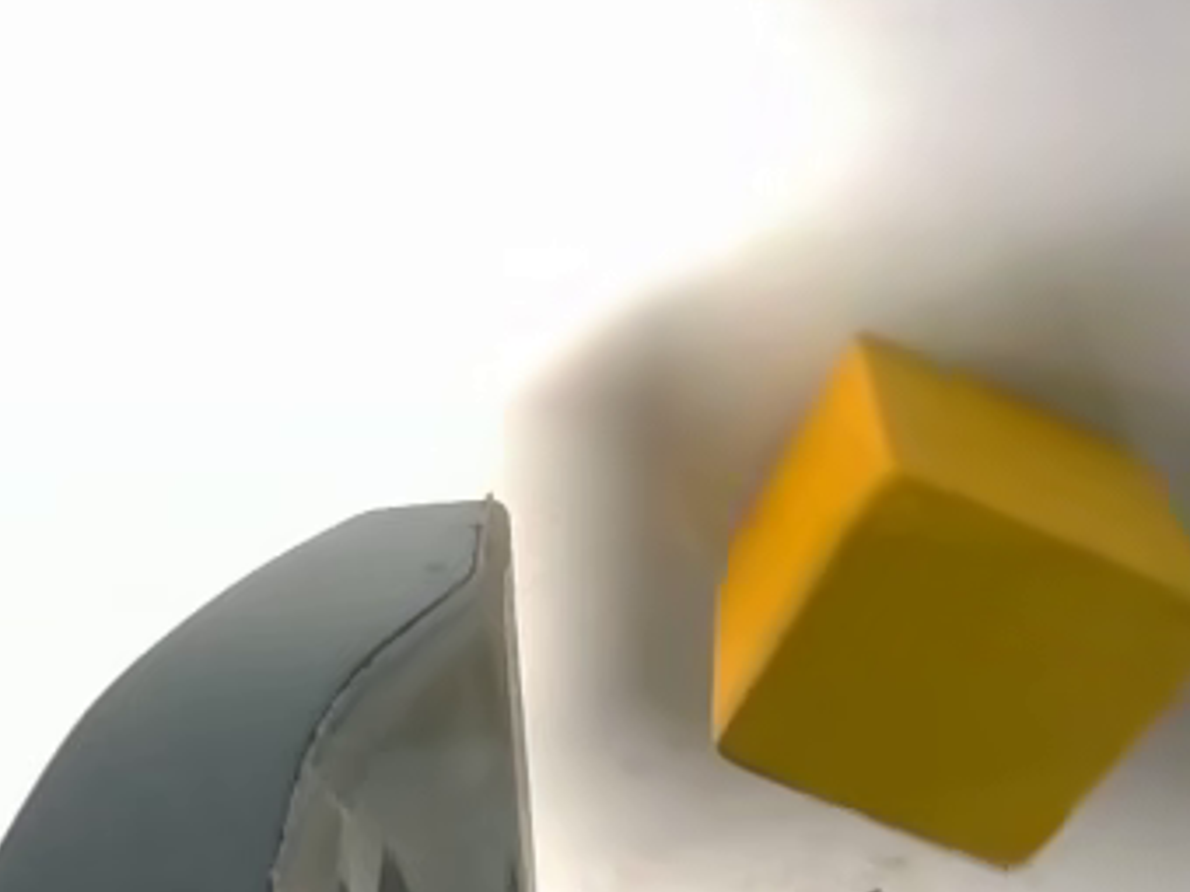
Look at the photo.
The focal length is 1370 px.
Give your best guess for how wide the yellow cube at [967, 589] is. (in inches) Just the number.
2.1
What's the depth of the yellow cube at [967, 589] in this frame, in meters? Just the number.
0.140
